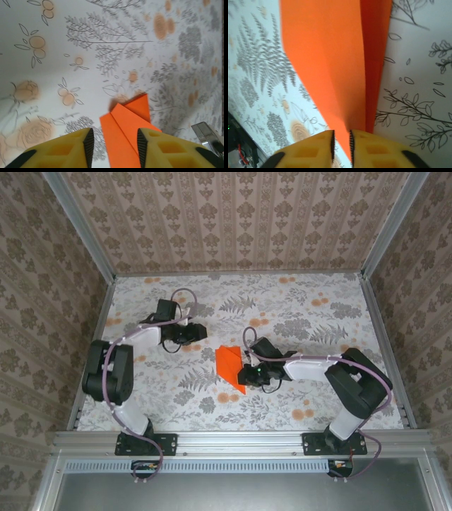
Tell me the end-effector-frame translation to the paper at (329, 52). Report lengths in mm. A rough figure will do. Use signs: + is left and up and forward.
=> (9, 51, 25)
